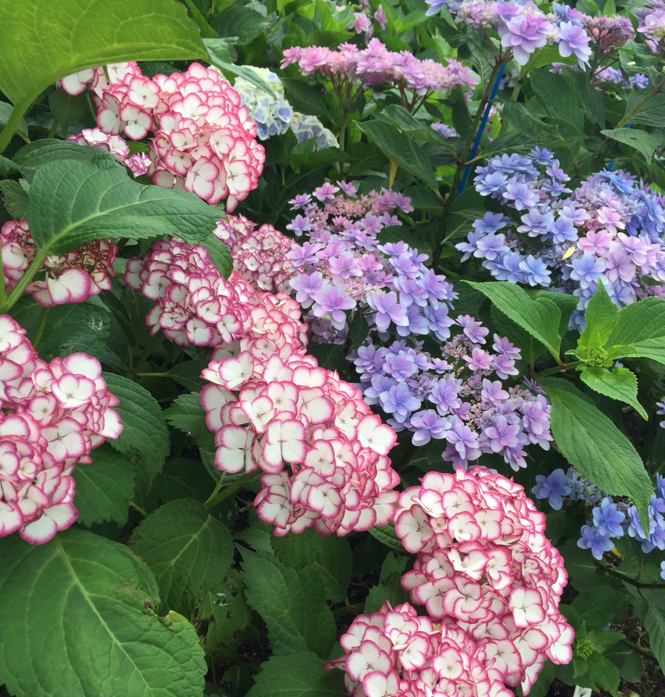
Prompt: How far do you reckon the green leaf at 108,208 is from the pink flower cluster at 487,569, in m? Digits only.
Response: 0.350

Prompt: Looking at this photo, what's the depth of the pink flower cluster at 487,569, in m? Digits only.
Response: 0.696

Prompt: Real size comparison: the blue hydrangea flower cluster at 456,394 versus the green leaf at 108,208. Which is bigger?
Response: blue hydrangea flower cluster

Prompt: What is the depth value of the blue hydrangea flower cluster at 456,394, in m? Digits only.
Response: 0.880

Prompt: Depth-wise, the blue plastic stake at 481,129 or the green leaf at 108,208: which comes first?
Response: green leaf

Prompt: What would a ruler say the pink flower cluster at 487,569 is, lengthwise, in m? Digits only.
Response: 0.152

